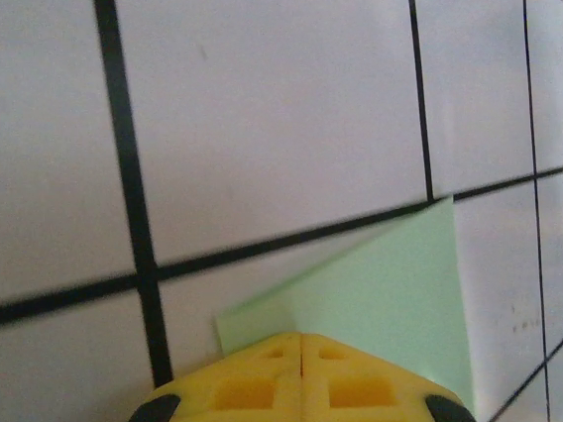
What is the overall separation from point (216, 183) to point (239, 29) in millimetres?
36

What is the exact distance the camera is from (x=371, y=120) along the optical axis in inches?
4.58

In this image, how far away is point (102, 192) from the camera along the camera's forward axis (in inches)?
2.78

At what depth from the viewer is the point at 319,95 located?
4.07 inches

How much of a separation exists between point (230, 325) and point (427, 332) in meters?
0.081

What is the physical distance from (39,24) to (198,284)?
54 millimetres

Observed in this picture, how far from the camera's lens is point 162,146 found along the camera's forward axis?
0.077m

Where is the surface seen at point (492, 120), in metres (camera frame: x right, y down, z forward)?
(0.091, -0.039, 0.166)

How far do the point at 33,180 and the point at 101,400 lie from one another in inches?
1.58

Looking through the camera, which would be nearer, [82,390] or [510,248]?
[82,390]

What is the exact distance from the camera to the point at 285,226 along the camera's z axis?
0.315ft

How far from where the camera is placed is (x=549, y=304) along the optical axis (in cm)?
21.0

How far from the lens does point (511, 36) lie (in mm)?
179

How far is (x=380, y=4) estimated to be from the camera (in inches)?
4.68

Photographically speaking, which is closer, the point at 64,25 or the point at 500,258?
the point at 64,25

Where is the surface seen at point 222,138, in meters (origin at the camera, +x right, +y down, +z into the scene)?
(-0.013, -0.016, 0.085)

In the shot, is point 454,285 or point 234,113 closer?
point 234,113

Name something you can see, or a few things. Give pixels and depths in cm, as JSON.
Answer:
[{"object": "paper", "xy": [392, 278], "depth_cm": 12.2}]
